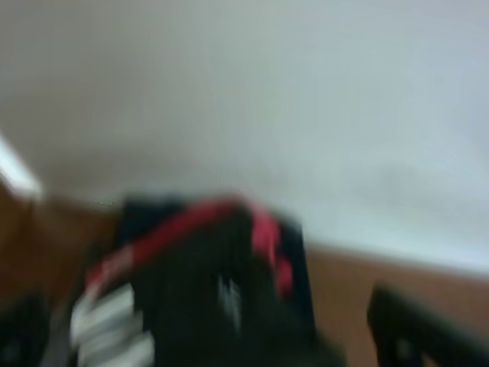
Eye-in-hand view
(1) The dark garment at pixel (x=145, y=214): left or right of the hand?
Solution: left
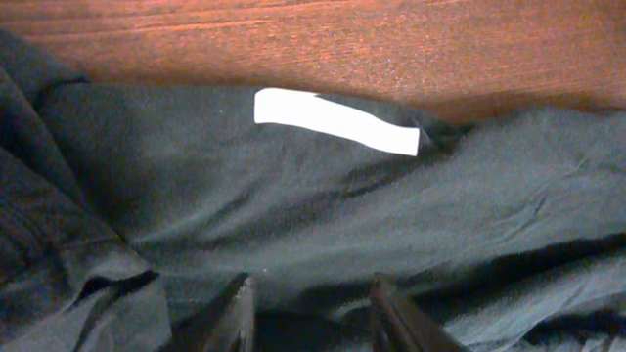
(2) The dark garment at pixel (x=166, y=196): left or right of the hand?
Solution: left
